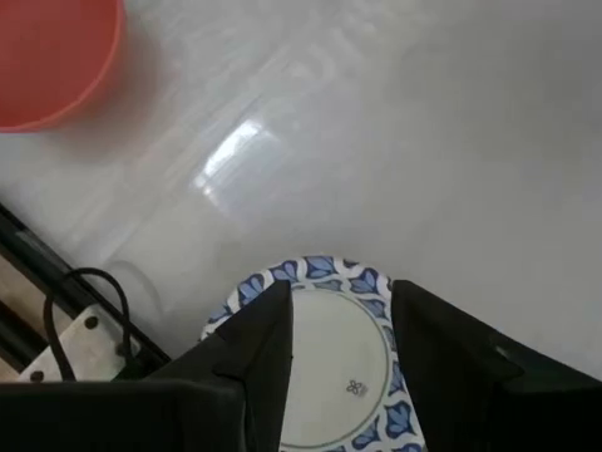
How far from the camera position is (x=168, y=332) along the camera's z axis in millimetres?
308

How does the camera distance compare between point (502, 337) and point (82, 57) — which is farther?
point (82, 57)

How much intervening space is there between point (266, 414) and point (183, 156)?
0.270 metres

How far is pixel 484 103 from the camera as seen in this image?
353 mm

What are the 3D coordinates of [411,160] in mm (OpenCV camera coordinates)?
(94, -56, 342)

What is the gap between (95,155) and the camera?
0.998ft

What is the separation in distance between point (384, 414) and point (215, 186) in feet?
0.755

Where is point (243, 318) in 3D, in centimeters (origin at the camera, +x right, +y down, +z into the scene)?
(-1.2, 1.9, 8.2)

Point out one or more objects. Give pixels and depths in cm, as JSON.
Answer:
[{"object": "blue-patterned white bowl", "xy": [331, 345], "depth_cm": 33.0}, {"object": "round red bowl", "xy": [11, 57], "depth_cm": 29.3}]

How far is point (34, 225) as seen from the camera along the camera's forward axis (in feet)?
0.980

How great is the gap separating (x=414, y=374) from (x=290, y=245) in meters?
0.239

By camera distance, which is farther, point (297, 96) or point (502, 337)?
point (297, 96)

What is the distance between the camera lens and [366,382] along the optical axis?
33.2 centimetres

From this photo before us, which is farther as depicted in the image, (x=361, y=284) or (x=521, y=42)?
(x=521, y=42)

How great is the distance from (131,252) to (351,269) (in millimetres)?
167

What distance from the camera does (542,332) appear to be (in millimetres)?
361

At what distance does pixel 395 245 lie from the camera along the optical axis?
0.339 m

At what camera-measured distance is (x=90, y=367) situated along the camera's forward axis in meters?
0.282
